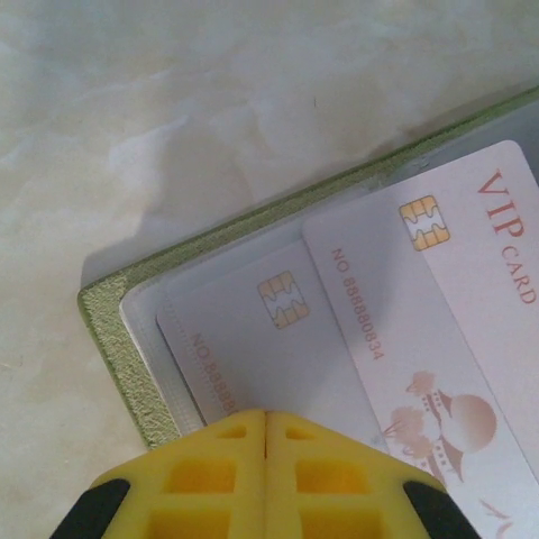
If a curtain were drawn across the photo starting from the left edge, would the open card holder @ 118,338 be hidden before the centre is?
Yes.

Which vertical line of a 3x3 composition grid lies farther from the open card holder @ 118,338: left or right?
Right.

